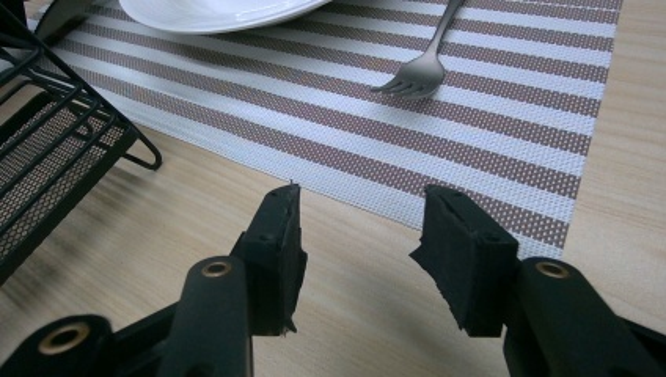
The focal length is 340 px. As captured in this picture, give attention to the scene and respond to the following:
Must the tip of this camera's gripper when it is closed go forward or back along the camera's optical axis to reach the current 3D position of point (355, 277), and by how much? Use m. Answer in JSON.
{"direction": "forward", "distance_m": 0.024}

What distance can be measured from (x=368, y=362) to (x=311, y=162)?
92mm

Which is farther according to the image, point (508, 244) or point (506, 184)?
point (506, 184)

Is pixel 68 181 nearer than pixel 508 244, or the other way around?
pixel 508 244

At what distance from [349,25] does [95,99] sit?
15.1cm

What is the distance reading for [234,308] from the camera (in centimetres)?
5.7

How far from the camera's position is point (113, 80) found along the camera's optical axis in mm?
239

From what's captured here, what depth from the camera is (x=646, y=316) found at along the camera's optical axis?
0.111 meters

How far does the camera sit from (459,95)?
0.570ft

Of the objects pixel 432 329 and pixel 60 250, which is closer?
pixel 432 329

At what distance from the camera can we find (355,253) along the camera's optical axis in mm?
141

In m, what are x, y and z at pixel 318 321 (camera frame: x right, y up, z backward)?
(-0.005, -0.051, -0.130)

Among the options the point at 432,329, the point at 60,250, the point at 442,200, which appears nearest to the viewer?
the point at 442,200

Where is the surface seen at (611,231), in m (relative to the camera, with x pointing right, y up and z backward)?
(0.105, -0.016, -0.127)

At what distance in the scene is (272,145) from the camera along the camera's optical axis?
180 mm

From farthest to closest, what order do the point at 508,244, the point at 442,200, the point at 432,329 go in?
1. the point at 432,329
2. the point at 442,200
3. the point at 508,244

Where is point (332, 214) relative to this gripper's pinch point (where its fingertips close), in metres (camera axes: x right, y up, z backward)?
(-0.009, -0.005, -0.040)

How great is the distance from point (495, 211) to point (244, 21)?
15.8 cm

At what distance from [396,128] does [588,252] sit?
9.4cm

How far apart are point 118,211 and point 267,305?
14.3 cm

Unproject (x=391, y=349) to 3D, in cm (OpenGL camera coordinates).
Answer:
(2.1, -5.7, -12.1)

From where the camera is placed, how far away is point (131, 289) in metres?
0.152

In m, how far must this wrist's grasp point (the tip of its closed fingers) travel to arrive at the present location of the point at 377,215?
0.038

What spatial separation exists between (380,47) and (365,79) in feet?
0.089

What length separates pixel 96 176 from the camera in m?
0.154

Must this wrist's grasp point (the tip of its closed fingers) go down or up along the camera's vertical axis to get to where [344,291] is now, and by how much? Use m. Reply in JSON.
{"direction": "down", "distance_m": 0.034}

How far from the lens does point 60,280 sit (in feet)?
0.531
